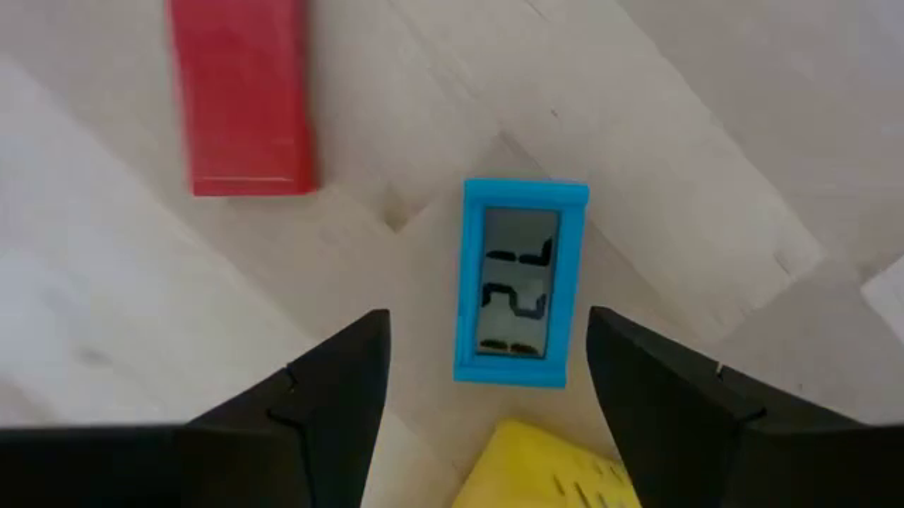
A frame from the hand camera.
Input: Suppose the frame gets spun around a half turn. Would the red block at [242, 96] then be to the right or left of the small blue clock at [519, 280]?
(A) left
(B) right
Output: (B)
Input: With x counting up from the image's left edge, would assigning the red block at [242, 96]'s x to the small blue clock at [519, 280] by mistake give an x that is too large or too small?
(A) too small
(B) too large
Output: (A)
